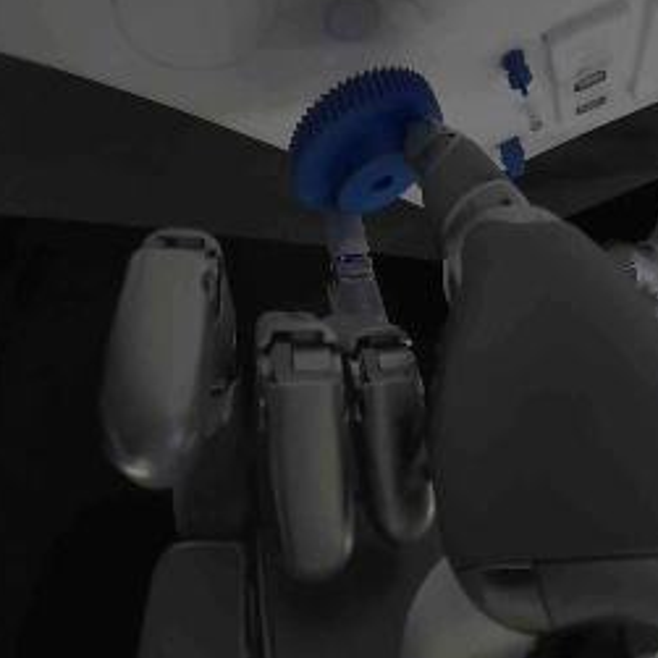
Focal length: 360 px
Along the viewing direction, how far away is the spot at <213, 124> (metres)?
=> Somewhere near 0.180 m.
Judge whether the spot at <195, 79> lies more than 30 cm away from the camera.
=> No
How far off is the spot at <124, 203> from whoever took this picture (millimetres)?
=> Looks like 234 mm.
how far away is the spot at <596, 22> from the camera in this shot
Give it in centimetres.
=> Depth: 11.9 cm.
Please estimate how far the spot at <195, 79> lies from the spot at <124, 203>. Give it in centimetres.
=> ~12.4 cm
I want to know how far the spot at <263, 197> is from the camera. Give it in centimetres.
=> Its depth is about 28.1 cm.
